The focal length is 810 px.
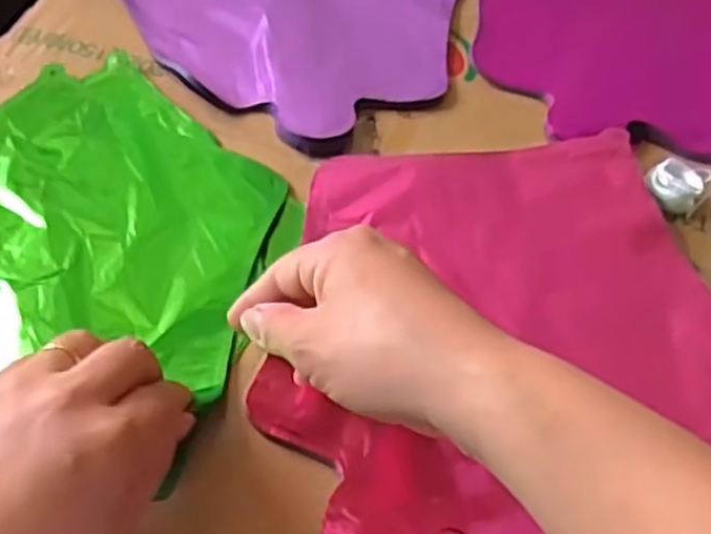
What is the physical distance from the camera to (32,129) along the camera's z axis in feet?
1.505

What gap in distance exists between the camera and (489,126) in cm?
49.1

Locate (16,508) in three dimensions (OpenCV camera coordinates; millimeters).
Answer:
(-113, 80, 256)

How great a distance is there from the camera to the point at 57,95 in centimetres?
47.6

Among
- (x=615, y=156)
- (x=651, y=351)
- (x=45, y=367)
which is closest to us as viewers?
(x=45, y=367)

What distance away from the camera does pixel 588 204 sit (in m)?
0.439

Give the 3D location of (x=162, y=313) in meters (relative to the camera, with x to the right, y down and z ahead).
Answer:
(-0.095, 0.023, 0.389)

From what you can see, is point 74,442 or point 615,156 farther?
point 615,156

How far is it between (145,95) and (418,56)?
16.9cm

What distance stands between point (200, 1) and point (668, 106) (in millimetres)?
302

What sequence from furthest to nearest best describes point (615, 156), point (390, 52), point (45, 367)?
point (390, 52), point (615, 156), point (45, 367)

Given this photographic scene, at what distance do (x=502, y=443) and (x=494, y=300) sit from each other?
0.489ft

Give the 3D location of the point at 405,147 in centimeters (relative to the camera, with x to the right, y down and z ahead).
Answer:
(2.8, -6.7, 47.8)

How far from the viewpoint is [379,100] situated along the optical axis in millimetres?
490

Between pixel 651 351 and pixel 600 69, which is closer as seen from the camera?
pixel 651 351

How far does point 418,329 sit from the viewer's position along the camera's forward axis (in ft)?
0.900

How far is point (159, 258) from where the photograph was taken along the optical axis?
1.340 feet

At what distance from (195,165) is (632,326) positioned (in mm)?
242

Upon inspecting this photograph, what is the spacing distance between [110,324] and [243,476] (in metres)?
0.101

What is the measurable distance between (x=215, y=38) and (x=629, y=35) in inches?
10.65

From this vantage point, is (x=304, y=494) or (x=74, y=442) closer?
(x=74, y=442)

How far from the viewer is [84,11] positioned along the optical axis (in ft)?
1.738

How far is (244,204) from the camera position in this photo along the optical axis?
428mm
